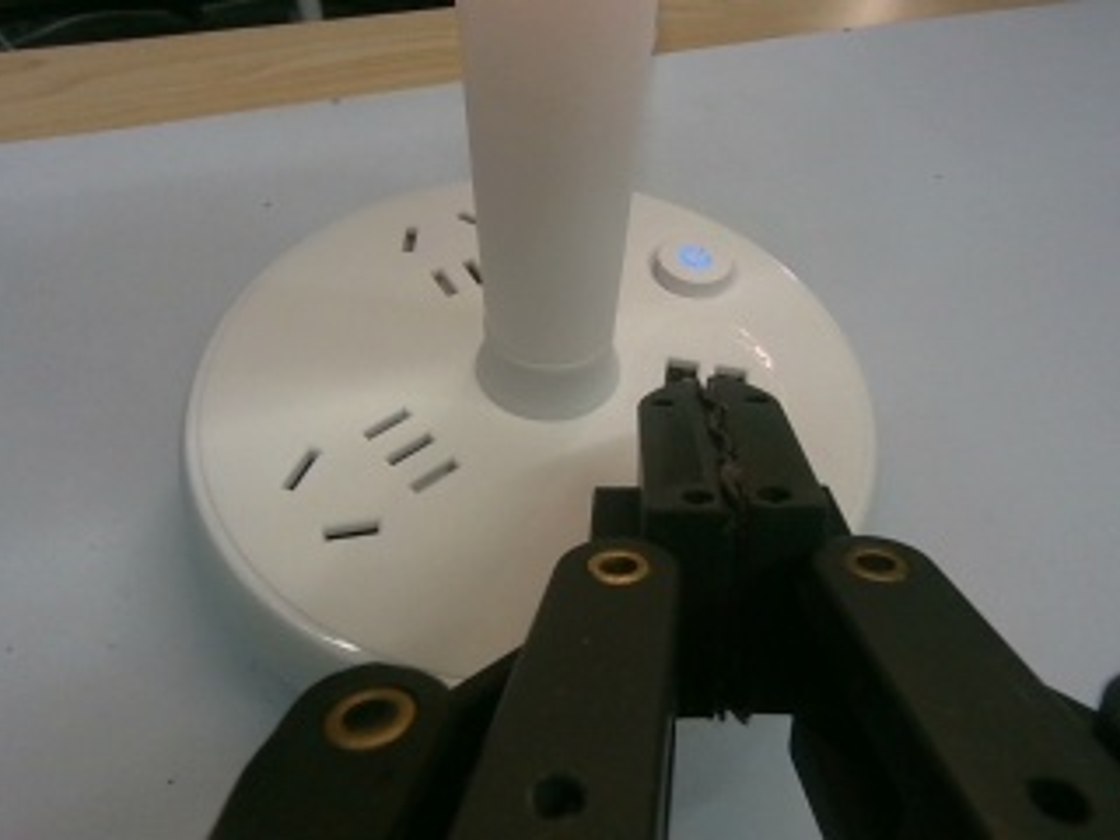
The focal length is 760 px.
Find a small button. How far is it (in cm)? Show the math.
Location: (694, 264)
Opposite edges: (656, 267), (733, 267)
Size in pixels = 733 − 656 = 77 px
Real size ≈ 1.6 cm
Depth = focal length × real size ÷ size in pixels = 760 × 1.6 ÷ 77 = 15.8 cm
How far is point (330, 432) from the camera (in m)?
0.120
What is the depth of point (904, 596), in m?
0.068
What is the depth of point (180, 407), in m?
0.157
